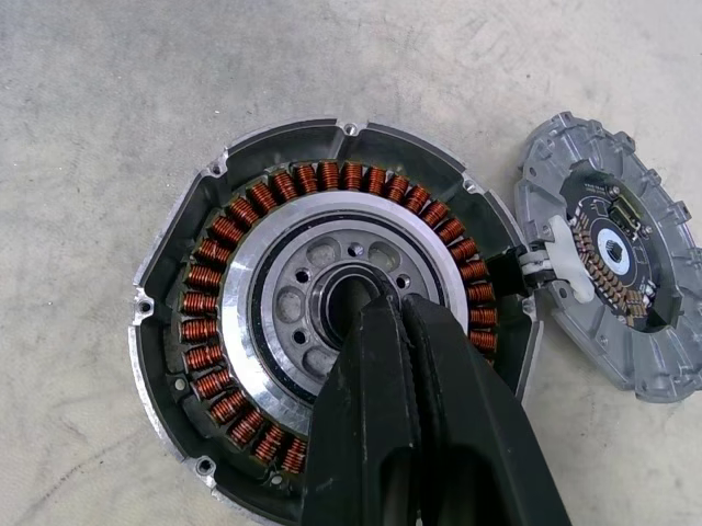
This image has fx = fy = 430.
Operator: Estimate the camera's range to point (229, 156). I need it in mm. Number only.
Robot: 93
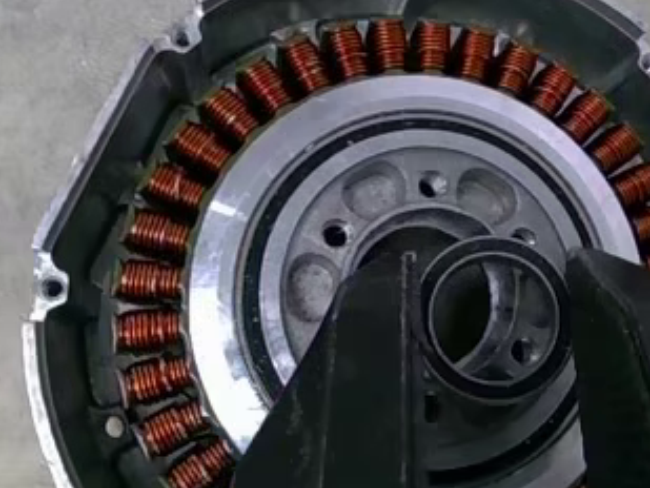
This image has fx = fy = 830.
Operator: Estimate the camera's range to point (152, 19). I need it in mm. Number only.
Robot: 118
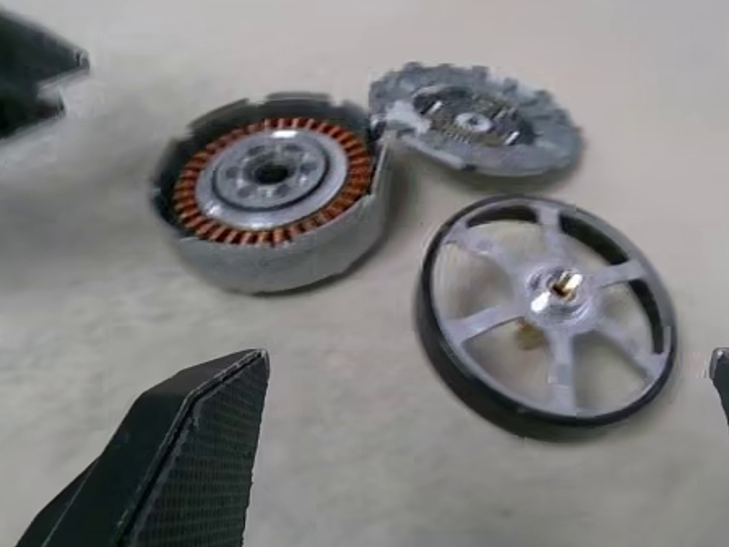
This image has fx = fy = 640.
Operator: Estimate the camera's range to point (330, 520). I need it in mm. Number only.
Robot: 154
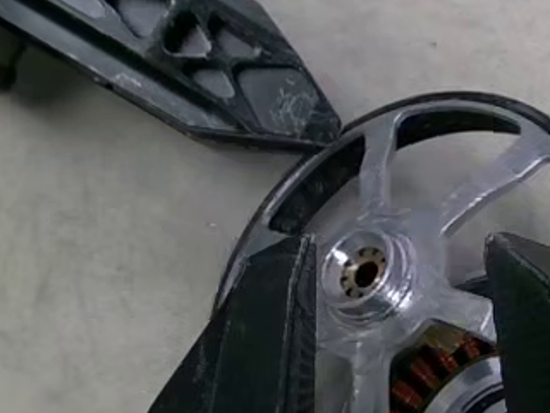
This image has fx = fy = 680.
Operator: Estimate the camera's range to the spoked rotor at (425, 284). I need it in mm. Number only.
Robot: 120
